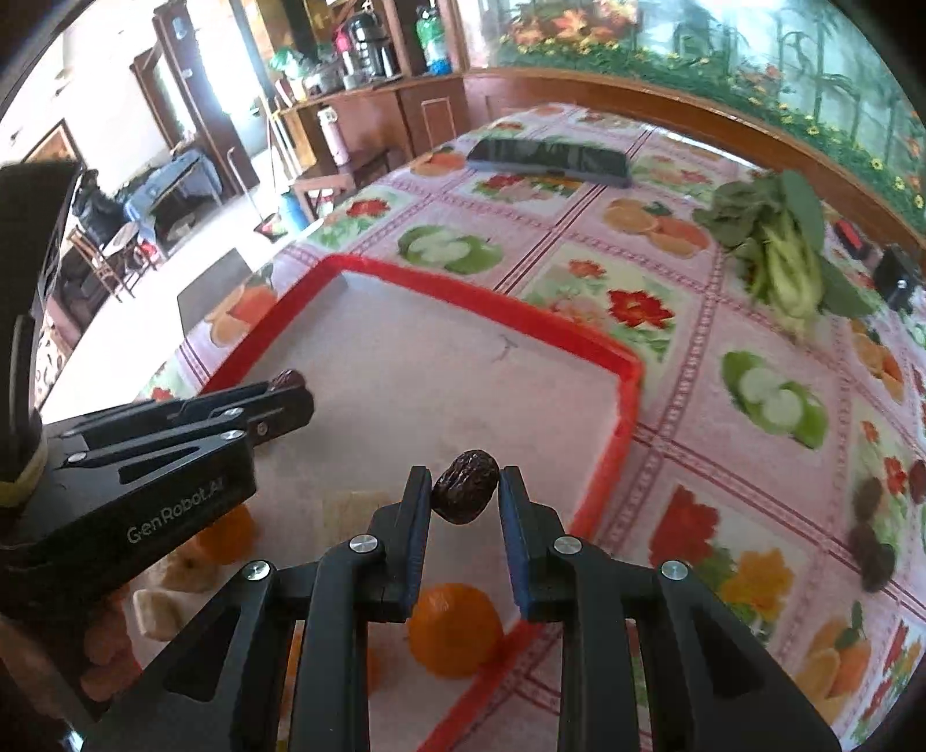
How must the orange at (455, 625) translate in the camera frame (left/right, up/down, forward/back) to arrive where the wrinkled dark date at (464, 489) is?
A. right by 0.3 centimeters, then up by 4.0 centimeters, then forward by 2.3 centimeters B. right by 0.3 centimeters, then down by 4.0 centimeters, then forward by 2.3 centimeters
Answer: A. right by 0.3 centimeters, then up by 4.0 centimeters, then forward by 2.3 centimeters
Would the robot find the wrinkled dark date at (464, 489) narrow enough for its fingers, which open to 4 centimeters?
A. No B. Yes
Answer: B. Yes
